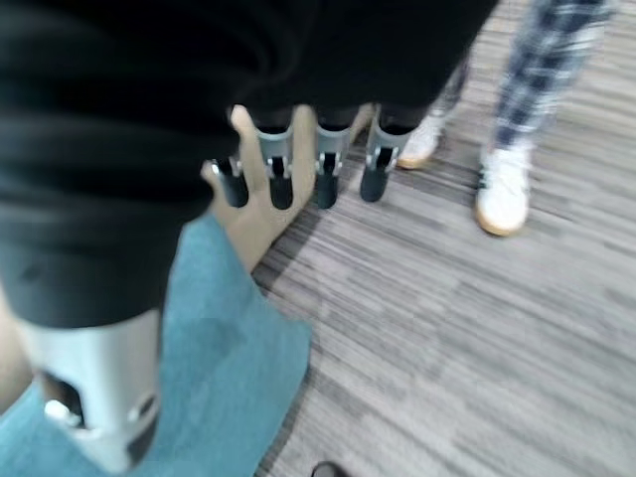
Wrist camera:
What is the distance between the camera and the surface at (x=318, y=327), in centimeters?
Its depth is about 62.2 cm.
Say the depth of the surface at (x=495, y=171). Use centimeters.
Approximately 67.9 cm.
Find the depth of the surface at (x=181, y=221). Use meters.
Estimated at 0.062 m.
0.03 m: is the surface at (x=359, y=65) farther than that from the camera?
Yep
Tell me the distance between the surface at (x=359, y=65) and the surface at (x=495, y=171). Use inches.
It comes to 29.2 in.
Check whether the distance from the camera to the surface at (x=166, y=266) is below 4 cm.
Nope
